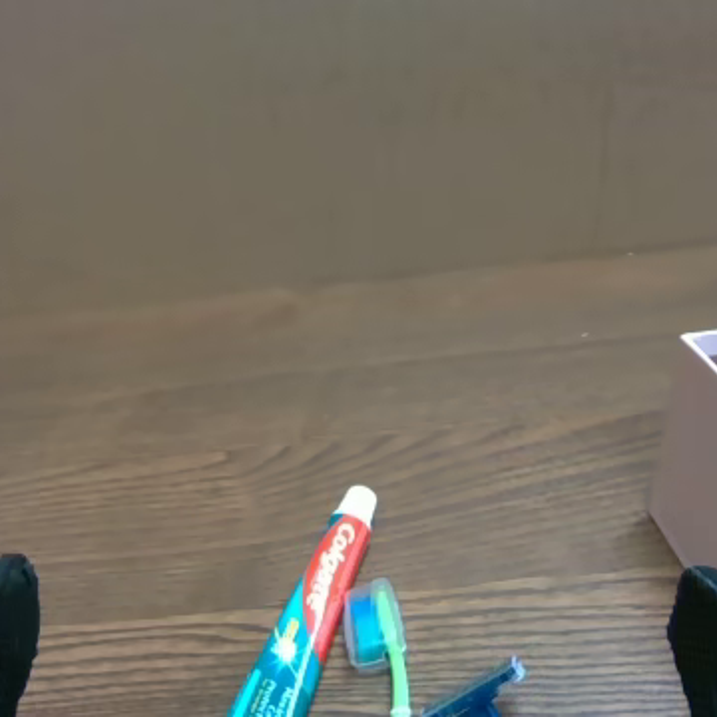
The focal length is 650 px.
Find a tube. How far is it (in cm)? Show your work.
Location: (285, 650)
Opposite edges: (290, 598), (338, 623)
Apparent size = sqrt((338 - 290)^2 + (623 - 598)^2) = 54 px
Real size: about 2.3 cm
Depth = focal length * real size / apparent size = 650 * 2.3 / 54 = 27.7 cm
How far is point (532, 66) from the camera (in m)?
0.523
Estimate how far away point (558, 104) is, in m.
0.539
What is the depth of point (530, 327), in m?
0.503
